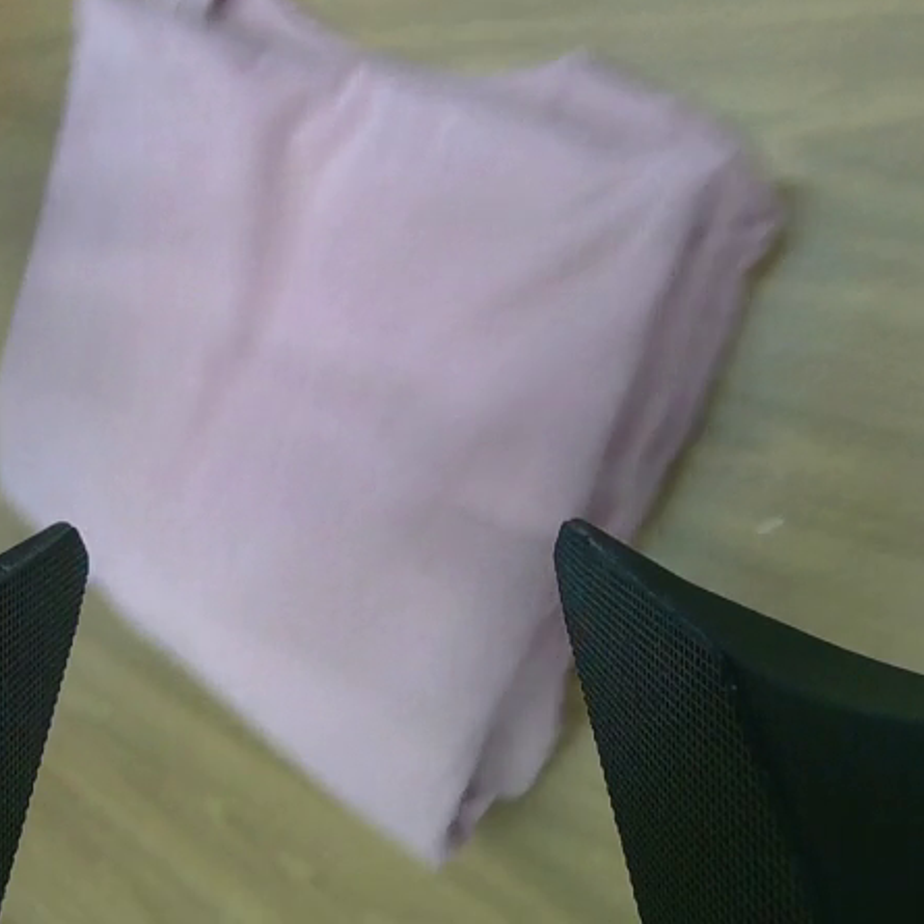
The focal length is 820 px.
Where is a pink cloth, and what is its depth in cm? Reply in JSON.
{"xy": [368, 320], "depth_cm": 25.4}
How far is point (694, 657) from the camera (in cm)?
8.9
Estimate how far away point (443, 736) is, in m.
0.242
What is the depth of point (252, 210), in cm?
27.1
